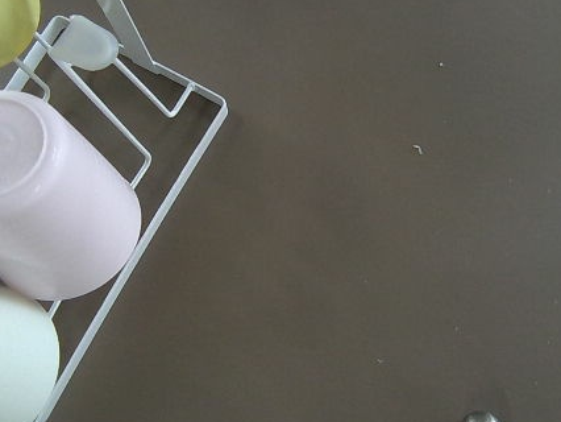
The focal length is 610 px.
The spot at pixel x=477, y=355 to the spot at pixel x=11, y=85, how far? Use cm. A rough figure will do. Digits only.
34
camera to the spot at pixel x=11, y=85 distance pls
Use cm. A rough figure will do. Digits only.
40
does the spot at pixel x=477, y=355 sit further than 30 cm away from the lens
Yes
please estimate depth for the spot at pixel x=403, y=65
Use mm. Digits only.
415
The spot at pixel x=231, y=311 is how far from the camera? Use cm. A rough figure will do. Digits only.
38
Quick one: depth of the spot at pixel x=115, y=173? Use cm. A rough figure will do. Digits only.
30
